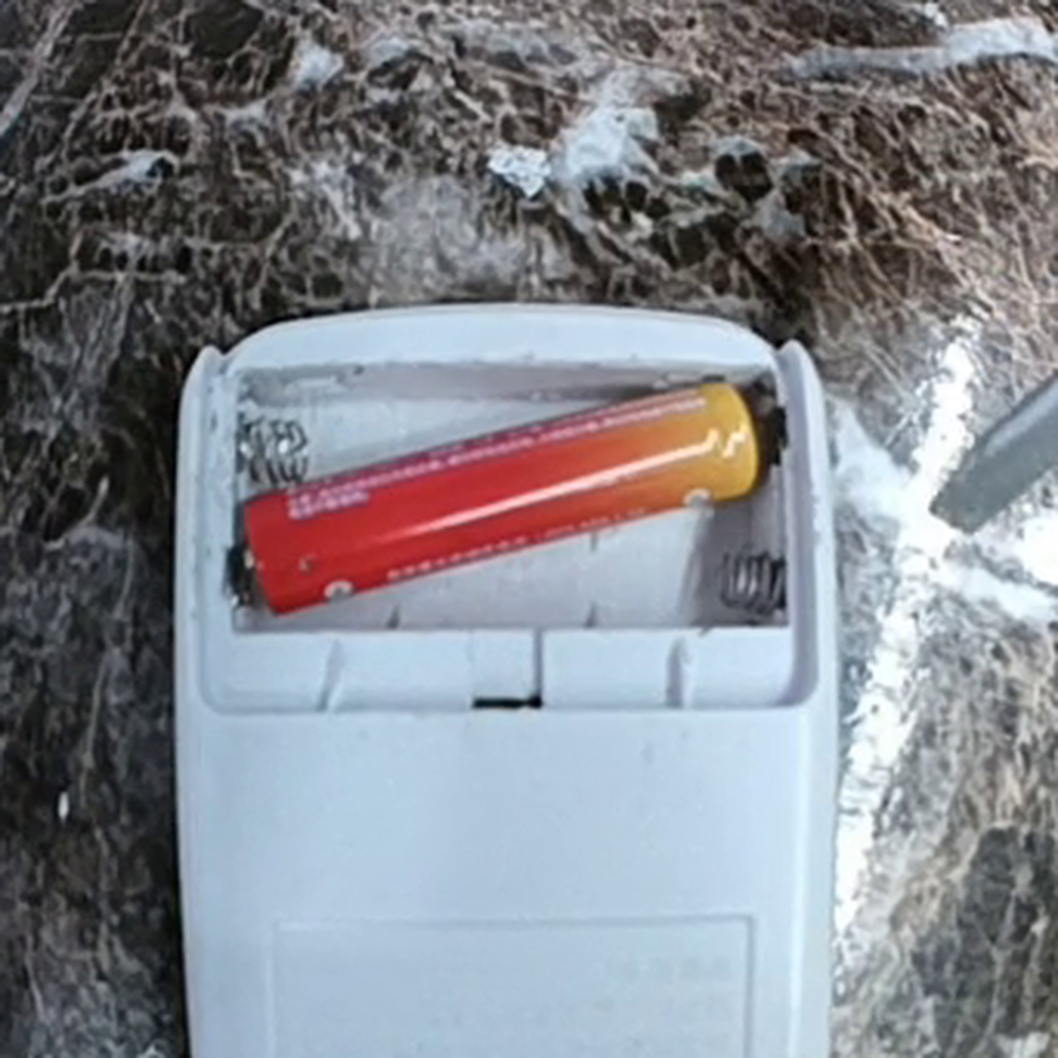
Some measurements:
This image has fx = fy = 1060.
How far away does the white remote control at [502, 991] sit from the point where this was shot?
Looks like 0.080 meters.
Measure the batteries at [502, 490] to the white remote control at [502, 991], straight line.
I'd say 0.040 meters.
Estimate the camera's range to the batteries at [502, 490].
I'd say 0.085 meters.
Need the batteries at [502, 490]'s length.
It measures roughly 0.048 meters.
